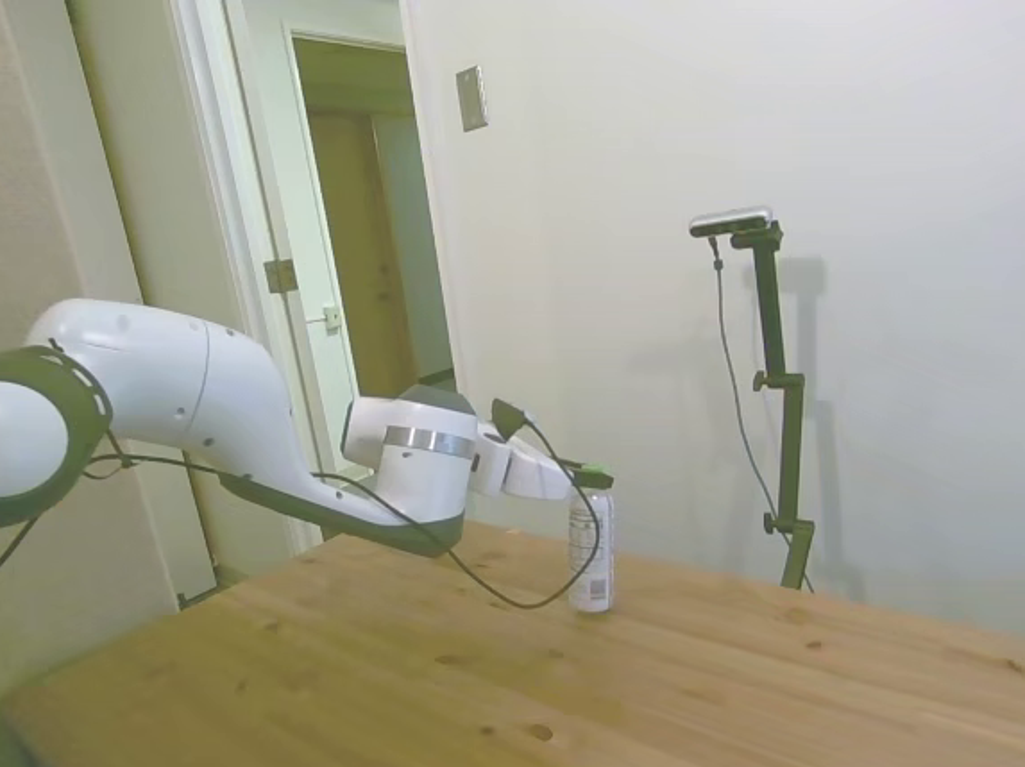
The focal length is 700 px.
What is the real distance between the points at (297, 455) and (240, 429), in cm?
5.7
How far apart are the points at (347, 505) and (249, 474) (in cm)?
9.7
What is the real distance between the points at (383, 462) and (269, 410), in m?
0.181
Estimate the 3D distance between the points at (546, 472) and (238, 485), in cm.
34.0
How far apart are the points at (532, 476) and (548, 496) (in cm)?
3.1
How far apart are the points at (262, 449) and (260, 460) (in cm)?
1.0
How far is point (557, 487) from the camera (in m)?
0.805
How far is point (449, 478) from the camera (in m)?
0.717
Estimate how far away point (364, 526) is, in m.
0.664
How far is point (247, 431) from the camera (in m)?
0.562
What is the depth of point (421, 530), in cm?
69.9
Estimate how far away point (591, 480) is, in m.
0.907
